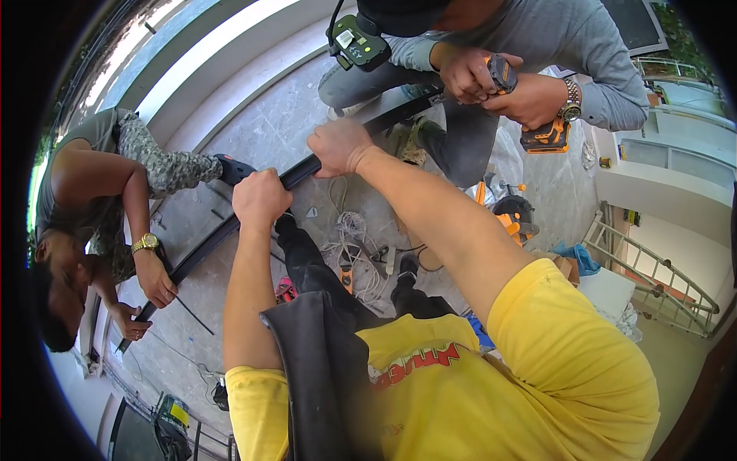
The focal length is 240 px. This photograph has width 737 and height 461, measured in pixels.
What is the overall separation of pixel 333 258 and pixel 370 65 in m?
0.940

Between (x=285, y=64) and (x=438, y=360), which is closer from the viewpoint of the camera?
(x=438, y=360)

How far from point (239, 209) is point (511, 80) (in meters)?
0.476

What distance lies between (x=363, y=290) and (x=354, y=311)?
0.610m

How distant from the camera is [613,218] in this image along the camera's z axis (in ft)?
5.848

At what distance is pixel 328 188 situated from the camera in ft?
3.307

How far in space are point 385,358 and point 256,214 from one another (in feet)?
1.035

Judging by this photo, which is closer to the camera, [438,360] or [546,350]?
[546,350]

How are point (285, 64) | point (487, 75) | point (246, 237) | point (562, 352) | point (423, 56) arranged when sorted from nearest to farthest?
point (562, 352), point (487, 75), point (246, 237), point (423, 56), point (285, 64)

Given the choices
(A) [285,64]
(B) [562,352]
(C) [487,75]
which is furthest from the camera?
(A) [285,64]

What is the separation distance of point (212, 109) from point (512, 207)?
1367 mm

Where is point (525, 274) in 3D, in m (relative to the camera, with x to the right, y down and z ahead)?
(0.124, 0.036, 0.186)

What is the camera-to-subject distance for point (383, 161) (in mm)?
349

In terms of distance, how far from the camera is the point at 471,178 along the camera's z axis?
2.227ft

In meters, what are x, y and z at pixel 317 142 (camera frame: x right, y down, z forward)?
(-0.120, -0.154, 0.363)

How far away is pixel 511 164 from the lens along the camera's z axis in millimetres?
1252

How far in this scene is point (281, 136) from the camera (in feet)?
2.891

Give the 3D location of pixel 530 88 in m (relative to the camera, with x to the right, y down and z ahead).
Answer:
(0.214, -0.220, 0.256)

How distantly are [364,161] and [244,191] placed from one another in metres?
0.207

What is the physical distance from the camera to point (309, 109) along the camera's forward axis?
882 mm

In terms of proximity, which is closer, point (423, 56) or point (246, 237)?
point (246, 237)

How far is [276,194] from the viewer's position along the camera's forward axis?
351 mm

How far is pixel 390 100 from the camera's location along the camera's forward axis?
964 millimetres
